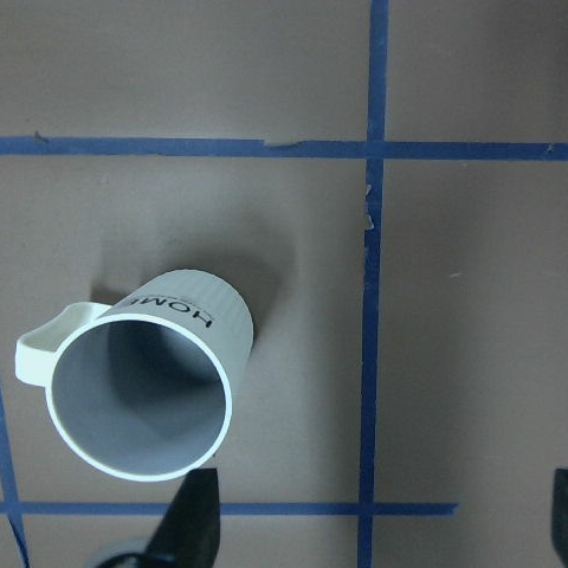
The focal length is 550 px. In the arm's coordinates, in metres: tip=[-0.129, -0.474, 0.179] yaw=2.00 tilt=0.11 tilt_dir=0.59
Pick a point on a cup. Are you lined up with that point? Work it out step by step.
Cup: at (140, 373)
Where the gripper would land: (355, 313)
Error right in the image: about -0.130 m
Error up in the image: about -0.030 m
Image right, in the arm's axes = (cos(yaw), sin(yaw)) = (cos(2.00), sin(2.00)) = (-0.416, 0.909)
Image up, in the arm's axes = (-sin(yaw), cos(yaw)) = (-0.909, -0.416)
Move = error right * image right + error up * image up = -0.130 * (-0.416, 0.909) + (-0.030) * (-0.909, -0.416) = (0.081, -0.106) m
New position = tip + move = (-0.129, -0.474) + (0.081, -0.106) = (-0.048, -0.580) m
Length of the move = sqrt(0.081^2 + (-0.106)^2) = 0.133 m
Lined up (within 0.02 m)? 0.133 >= 0.02, so no
